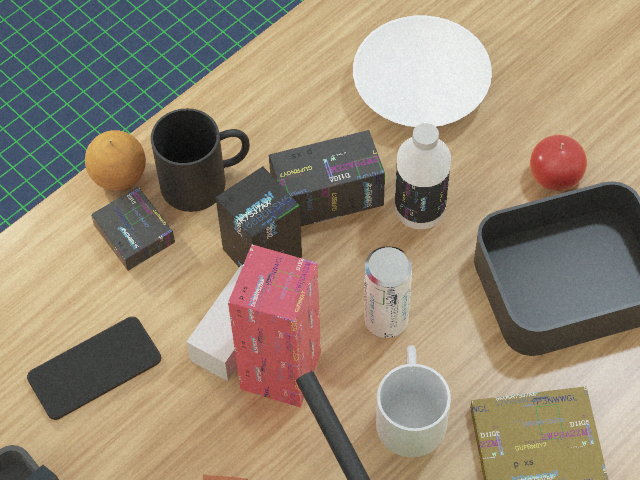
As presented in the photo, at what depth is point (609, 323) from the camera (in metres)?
1.781

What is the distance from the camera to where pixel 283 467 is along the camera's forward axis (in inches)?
68.26

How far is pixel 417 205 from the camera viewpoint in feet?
6.045

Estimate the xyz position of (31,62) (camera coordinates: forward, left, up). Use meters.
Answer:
(3.056, 0.577, 0.355)

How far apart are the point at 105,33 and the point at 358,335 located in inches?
57.51

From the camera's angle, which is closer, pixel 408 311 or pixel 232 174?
pixel 408 311

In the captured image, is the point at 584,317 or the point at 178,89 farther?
the point at 178,89

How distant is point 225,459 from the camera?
1740 mm

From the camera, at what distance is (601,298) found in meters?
1.833

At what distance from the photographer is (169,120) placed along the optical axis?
1.864 metres

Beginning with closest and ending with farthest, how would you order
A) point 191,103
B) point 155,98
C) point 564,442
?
point 564,442
point 191,103
point 155,98

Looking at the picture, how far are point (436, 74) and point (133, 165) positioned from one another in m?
0.421

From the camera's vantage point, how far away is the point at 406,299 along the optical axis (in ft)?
5.736

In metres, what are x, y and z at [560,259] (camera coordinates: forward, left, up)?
(1.861, -0.293, -0.024)

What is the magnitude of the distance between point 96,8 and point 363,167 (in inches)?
56.18

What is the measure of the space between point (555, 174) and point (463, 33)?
25.2cm

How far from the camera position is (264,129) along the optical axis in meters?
1.969
